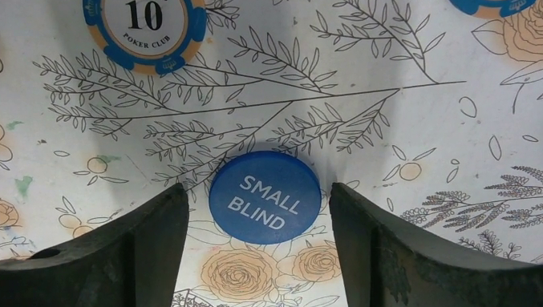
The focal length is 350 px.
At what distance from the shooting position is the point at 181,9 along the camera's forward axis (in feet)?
0.365

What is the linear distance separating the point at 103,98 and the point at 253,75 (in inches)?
2.25

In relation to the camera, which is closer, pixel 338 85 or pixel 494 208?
pixel 338 85

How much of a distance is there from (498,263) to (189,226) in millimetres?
125

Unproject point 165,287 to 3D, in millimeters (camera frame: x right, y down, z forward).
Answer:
(-35, 44, 113)

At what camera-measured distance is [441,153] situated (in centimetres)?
14.5

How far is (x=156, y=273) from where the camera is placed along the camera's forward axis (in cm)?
10.4

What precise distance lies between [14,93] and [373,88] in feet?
0.441

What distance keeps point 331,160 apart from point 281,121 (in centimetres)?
2.8

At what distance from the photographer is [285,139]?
0.456ft

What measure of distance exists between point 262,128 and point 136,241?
0.066 meters

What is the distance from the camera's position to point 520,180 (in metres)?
0.153

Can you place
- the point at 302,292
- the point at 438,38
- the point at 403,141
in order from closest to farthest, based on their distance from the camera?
the point at 438,38 < the point at 403,141 < the point at 302,292

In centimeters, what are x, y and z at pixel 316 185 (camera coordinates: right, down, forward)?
(1.9, 1.3, 14.7)

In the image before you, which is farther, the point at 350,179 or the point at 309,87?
the point at 350,179

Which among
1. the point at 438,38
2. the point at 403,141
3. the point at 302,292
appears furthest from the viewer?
the point at 302,292

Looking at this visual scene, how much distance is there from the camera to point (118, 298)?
0.255 ft

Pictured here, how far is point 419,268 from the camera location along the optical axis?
0.067 metres

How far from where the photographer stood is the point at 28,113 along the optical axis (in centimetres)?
12.9

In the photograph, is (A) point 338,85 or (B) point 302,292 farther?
(B) point 302,292

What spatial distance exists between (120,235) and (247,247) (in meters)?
0.089

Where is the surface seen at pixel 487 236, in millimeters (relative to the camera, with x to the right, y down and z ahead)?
(104, 40, 170)

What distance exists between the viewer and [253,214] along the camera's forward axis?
0.153m
